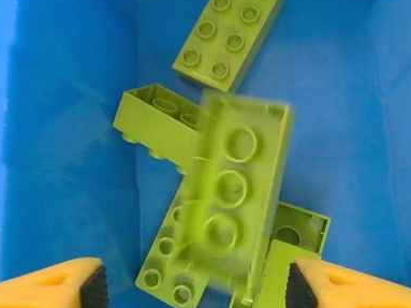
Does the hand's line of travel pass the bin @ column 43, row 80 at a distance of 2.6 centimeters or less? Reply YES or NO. NO
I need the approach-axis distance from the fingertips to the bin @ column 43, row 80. 63 millimeters.
